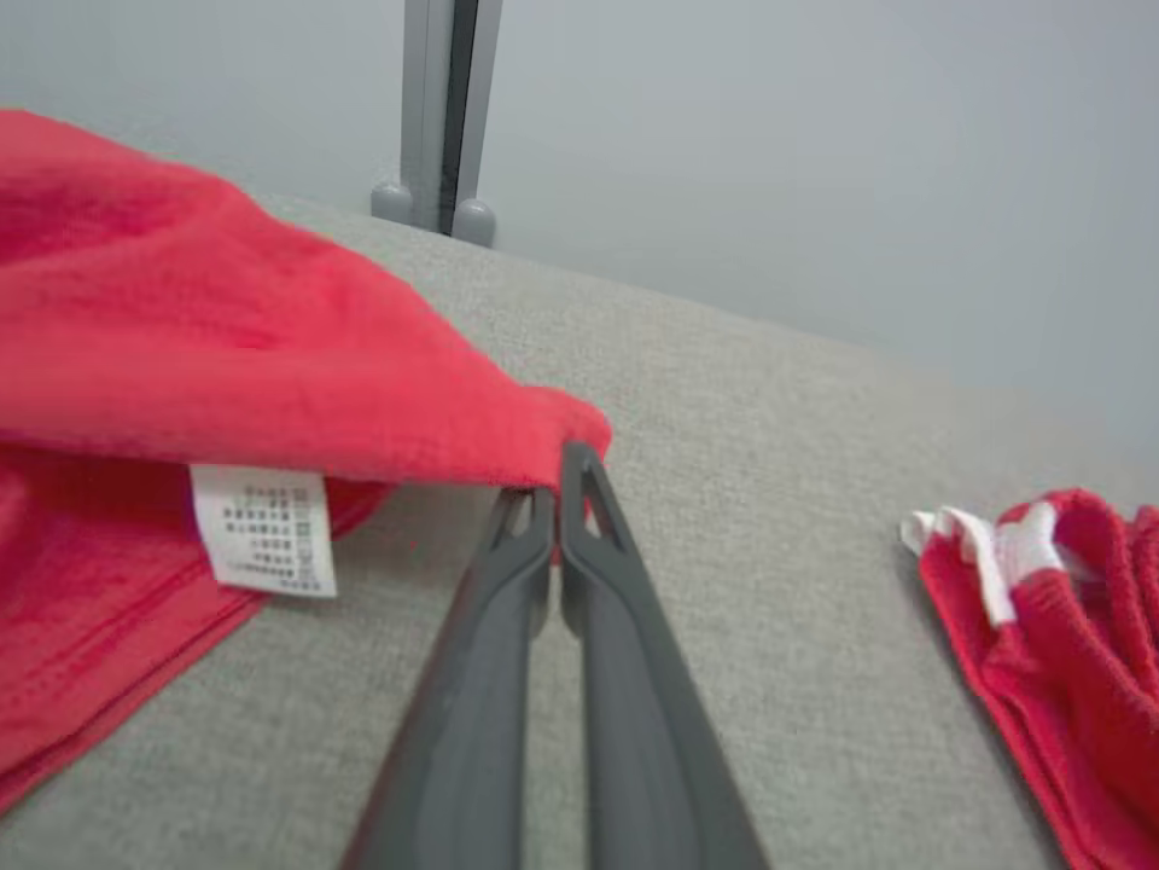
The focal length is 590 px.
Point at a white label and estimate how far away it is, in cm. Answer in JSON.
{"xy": [263, 529], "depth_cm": 11.2}
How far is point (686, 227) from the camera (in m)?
0.525
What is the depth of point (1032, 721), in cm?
13.4
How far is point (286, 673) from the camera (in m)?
0.115
